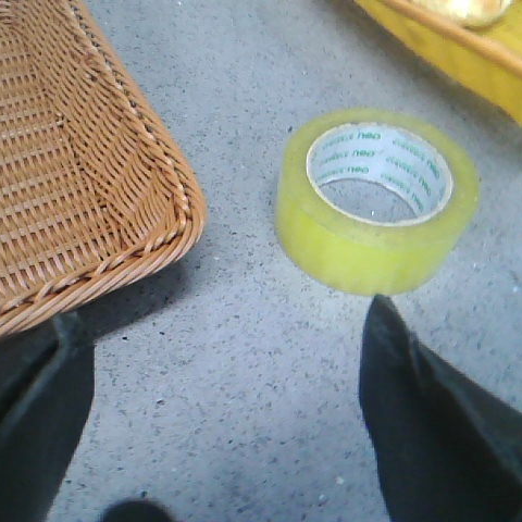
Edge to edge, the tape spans 4 inches.
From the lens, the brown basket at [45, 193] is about 13 inches away.
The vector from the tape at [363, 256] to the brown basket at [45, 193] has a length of 8 inches.
